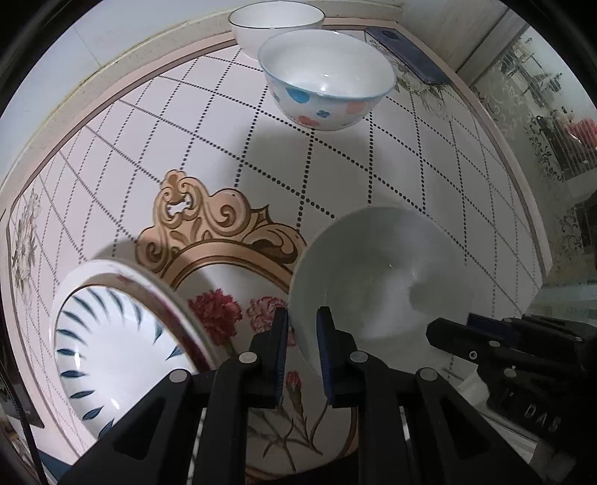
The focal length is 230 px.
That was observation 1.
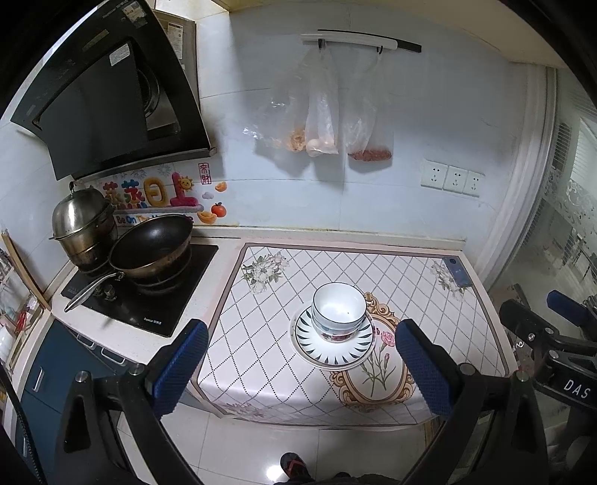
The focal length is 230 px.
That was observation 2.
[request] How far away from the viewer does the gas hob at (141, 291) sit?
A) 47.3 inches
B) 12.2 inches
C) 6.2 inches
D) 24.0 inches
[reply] D
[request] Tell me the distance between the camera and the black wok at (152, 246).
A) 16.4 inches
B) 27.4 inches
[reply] B
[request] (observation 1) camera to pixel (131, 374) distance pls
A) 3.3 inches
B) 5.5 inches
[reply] B
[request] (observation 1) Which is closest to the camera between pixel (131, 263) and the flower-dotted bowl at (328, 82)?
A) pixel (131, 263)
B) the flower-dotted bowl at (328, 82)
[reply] A
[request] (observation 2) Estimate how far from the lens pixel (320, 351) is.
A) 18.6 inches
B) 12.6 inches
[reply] A
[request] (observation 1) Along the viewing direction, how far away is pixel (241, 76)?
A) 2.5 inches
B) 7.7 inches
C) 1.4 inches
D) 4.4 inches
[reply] B
